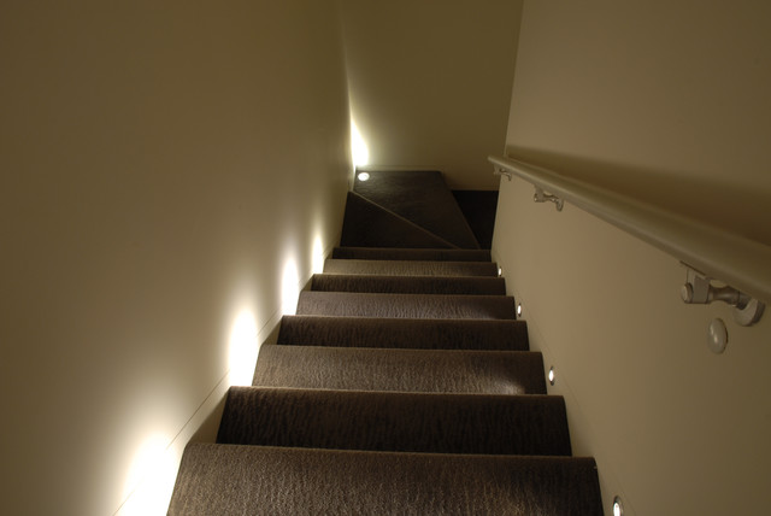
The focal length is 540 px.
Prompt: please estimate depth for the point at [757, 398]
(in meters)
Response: It's about 0.487 meters away.

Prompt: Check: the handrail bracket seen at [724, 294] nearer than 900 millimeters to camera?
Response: yes

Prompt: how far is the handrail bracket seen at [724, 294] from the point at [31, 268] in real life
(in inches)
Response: They're about 25.8 inches apart.

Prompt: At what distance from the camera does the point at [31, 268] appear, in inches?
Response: It's 21.1 inches away.

